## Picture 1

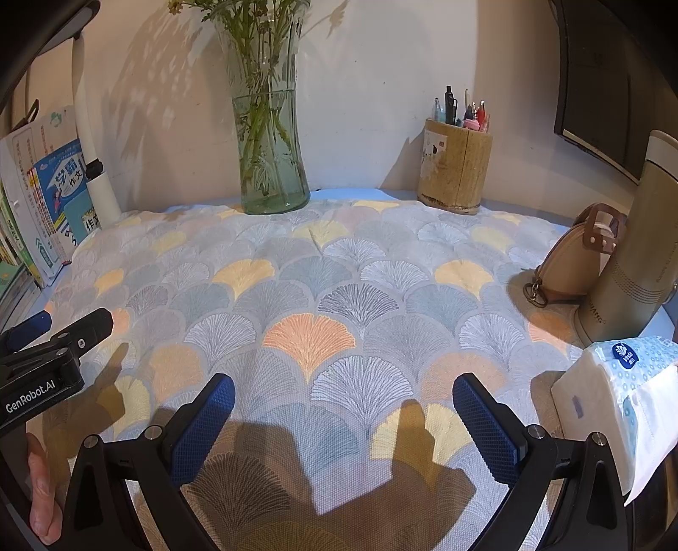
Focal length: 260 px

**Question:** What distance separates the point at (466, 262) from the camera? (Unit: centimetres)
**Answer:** 22.6

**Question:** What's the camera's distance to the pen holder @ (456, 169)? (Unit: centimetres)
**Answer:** 27.1

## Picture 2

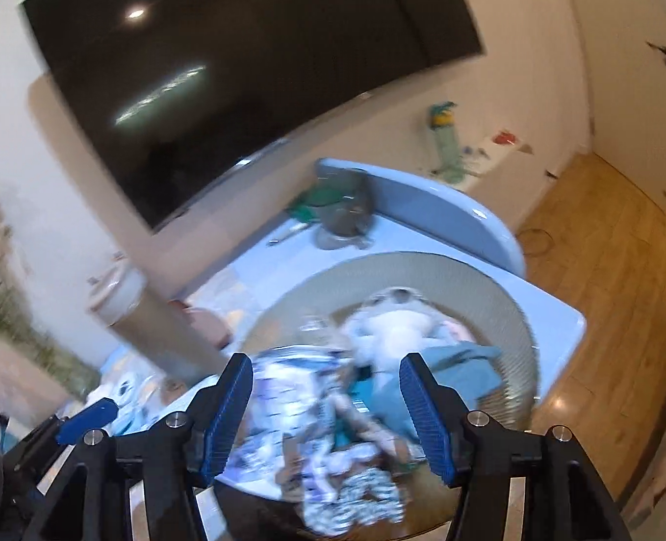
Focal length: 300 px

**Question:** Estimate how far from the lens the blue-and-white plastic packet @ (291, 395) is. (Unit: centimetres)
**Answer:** 20.0

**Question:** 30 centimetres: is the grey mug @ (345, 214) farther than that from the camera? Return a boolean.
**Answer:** true

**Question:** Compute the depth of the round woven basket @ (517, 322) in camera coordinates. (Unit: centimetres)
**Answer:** 21.9

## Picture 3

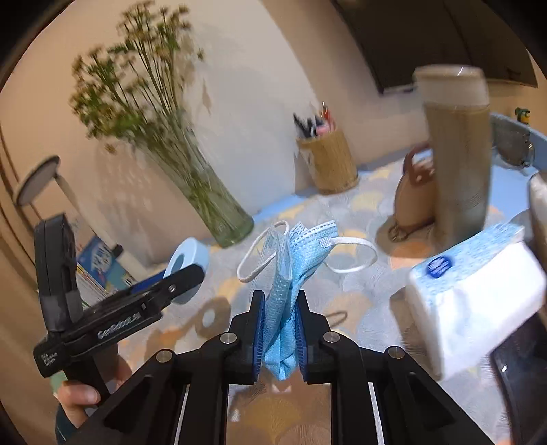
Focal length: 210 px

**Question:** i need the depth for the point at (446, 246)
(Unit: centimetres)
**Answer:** 18.5

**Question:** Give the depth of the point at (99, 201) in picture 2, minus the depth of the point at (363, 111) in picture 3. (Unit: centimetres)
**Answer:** 6.7

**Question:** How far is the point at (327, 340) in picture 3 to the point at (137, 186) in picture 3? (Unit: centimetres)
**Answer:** 54.1

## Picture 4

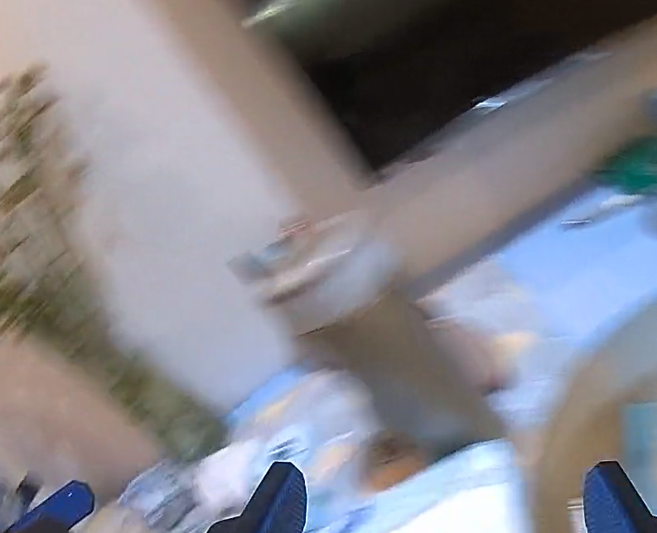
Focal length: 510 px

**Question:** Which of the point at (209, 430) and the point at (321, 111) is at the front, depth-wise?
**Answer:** point at (321, 111)

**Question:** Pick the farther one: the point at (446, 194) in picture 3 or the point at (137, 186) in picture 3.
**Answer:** point at (137, 186) in picture 3

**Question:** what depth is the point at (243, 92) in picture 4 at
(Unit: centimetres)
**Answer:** 54.4

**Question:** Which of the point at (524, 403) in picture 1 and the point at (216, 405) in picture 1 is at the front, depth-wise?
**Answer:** point at (216, 405) in picture 1

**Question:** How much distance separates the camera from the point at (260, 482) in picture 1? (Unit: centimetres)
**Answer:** 10.2

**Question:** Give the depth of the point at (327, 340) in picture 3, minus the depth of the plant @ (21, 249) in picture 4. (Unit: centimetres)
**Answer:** -43.7

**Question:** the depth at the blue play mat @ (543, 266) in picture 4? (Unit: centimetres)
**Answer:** 48.9

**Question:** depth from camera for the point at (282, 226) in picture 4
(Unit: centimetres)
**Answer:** 60.6

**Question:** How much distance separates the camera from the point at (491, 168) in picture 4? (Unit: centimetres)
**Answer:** 58.6

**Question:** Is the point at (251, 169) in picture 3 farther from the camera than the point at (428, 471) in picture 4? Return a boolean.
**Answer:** true

